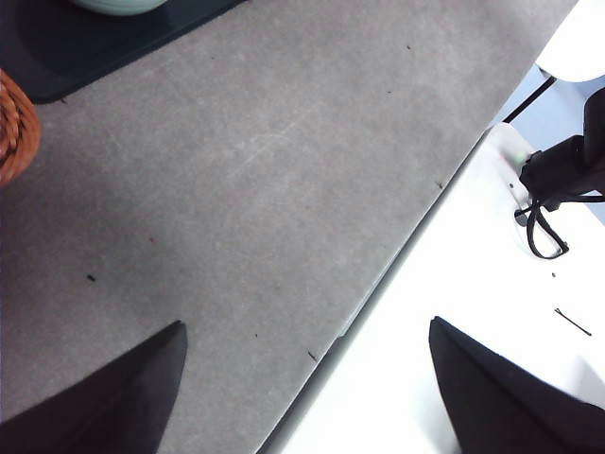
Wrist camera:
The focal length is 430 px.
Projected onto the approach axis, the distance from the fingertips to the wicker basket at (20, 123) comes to 0.12 metres.
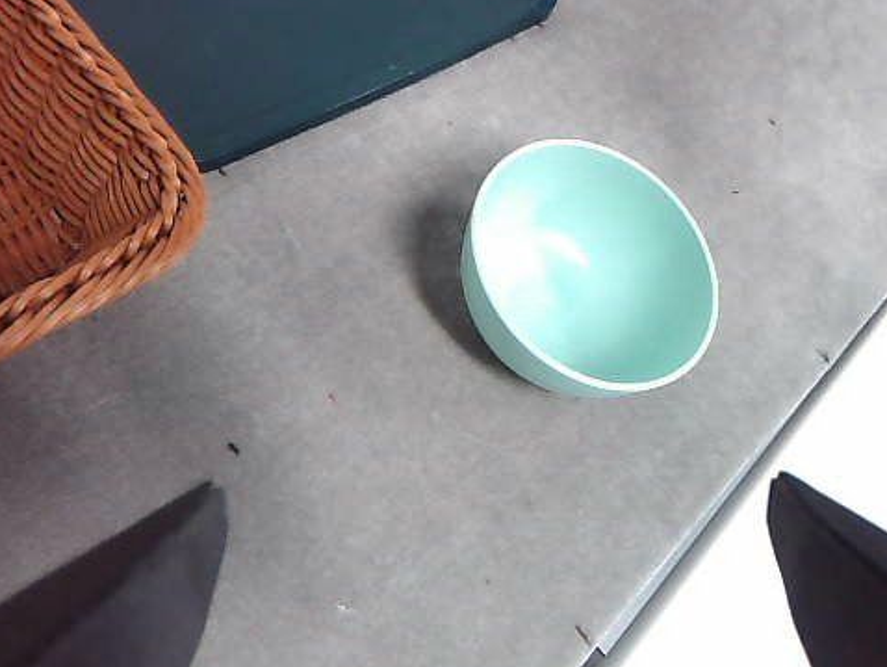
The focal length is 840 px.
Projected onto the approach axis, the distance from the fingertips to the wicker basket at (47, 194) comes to 0.21 metres.
